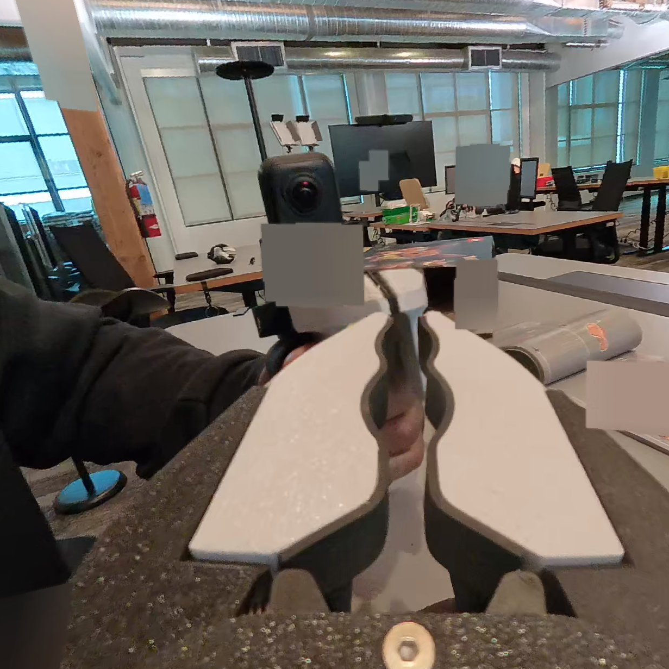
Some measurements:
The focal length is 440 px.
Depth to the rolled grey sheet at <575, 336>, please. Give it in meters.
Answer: 0.370 meters, roughly.
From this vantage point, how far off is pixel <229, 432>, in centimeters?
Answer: Depth: 8.8 centimeters.
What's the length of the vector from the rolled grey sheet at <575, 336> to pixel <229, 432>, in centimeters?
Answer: Around 37.2 centimeters, point to point.
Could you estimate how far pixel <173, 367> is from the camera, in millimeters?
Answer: Estimated at 361 millimeters.
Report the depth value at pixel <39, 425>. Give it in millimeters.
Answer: It's about 351 millimeters away.
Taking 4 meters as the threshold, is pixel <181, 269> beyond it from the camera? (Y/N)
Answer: N
